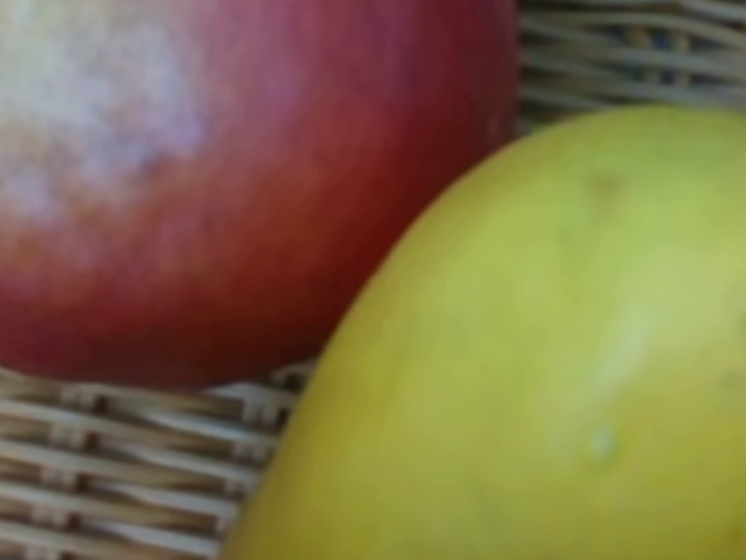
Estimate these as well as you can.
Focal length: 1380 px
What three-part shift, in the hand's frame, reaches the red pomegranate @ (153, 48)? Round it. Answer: Travel 1 inch left, 1 inch up and 1 inch forward.
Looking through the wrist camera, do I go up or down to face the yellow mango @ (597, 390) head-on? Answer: That's a move up.
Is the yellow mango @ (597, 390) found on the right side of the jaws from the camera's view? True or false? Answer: true
